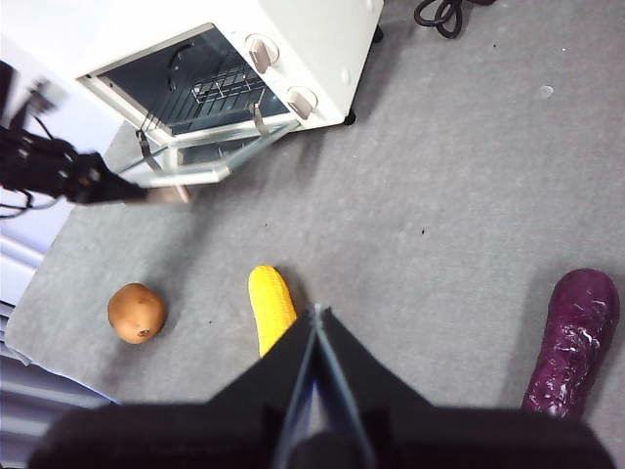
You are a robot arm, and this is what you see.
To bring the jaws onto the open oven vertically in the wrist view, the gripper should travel 9 centimetres up.
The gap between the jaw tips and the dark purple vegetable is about 23 centimetres.
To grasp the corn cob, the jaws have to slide left.
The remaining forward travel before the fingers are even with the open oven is 37 centimetres.
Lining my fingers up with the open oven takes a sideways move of 3 centimetres left.
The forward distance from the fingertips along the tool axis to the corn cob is 28 centimetres.
